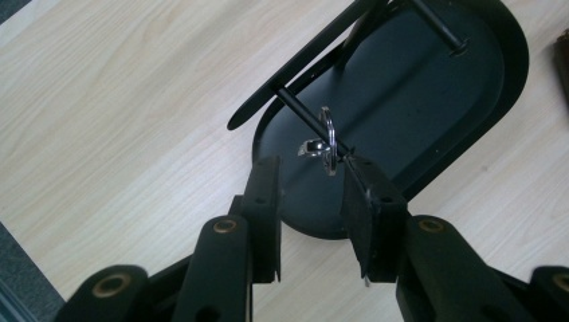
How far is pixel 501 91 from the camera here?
0.971 feet

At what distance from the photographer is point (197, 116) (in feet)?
0.987

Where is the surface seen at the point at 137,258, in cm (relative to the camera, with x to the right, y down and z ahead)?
(-14.8, 9.8, 29.1)

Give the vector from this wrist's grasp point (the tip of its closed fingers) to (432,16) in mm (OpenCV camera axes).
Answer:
(50, -65, 2)

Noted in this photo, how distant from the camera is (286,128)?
0.973ft

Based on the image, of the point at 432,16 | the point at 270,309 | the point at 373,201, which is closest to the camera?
the point at 373,201

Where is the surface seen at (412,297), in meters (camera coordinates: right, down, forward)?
(0.030, 0.032, 0.069)

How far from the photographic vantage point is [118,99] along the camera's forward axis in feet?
0.989

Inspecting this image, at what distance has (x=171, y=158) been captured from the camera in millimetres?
298

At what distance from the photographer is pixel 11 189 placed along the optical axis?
295mm

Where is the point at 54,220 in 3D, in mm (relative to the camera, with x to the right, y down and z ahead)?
(-234, 60, 294)

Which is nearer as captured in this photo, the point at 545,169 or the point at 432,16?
the point at 432,16

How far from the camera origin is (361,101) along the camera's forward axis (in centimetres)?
29.8

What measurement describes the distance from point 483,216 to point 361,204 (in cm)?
28.0

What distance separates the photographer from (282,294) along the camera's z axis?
28.9 centimetres

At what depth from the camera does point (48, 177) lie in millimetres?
296

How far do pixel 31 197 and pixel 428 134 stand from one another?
1.348 feet

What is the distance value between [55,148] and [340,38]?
316 millimetres

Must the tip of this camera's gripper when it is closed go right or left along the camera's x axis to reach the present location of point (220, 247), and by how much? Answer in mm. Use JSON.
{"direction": "left", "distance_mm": 24}

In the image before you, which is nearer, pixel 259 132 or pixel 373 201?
pixel 373 201

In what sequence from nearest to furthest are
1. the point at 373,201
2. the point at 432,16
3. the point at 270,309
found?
the point at 373,201, the point at 432,16, the point at 270,309

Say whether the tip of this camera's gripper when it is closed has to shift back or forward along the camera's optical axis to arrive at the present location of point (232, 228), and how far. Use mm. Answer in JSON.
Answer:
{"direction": "back", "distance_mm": 42}

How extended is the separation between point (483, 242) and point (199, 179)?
0.295 m

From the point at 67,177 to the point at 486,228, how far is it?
1.410 feet

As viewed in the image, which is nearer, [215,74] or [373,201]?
[373,201]

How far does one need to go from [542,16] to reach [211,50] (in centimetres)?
35.1

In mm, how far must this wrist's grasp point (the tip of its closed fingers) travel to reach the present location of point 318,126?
22
